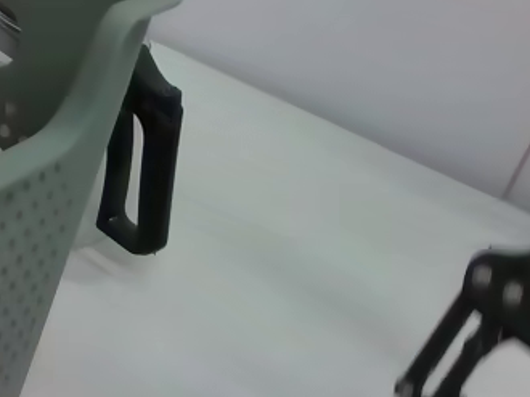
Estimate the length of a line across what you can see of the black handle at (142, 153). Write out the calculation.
Real size ≈ 10.3 cm
Edge pixels: (130, 252), (154, 60)
Size in pixels = √((154 − 130)² + (252 − 60)²) = 193 px
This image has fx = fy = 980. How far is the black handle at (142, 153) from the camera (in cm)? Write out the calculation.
Depth = focal length × real size / size in pixels = 980 × 10.3 / 193 = 52.3 cm
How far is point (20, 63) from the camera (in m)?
0.387
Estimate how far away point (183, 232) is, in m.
0.613
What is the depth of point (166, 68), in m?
0.887
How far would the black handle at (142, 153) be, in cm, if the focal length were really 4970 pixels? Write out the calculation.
Depth = focal length × real size / size in pixels = 4970 × 10.3 / 193 = 265.2 cm
